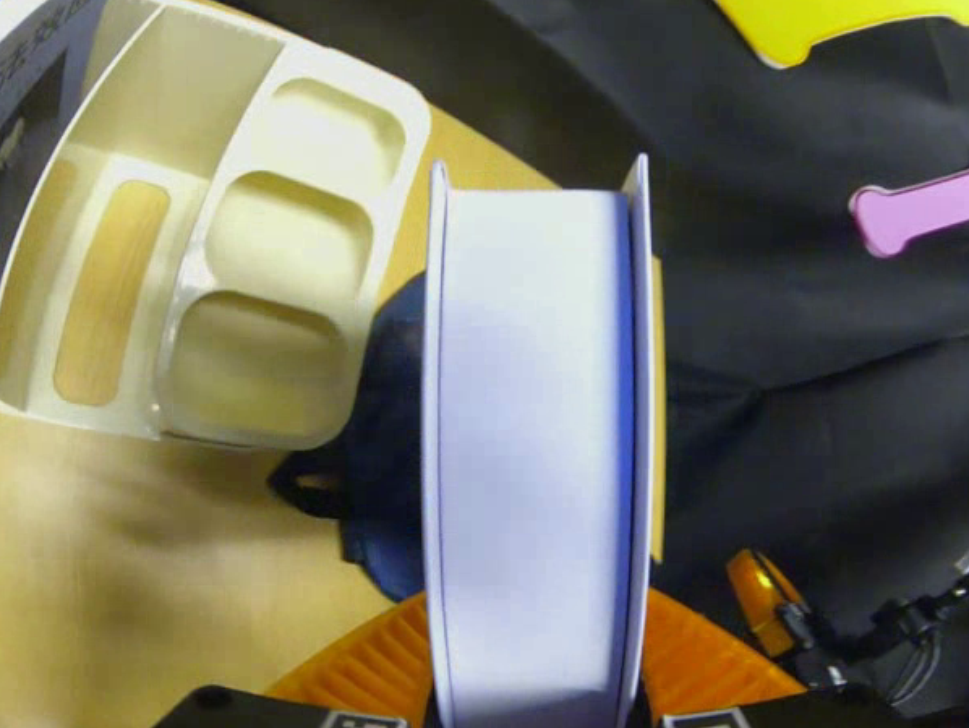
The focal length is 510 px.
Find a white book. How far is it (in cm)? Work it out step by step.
Pixel: (540, 411)
Edges: (423, 498), (650, 502)
Size in pixels = √((650 − 423)² + (502 − 498)²) = 227 px
Real size ≈ 4.2 cm
Depth = focal length × real size / size in pixels = 510 × 4.2 / 227 = 9.4 cm
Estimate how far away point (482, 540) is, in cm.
9.0
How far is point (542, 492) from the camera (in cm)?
9.1
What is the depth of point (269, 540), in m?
0.314
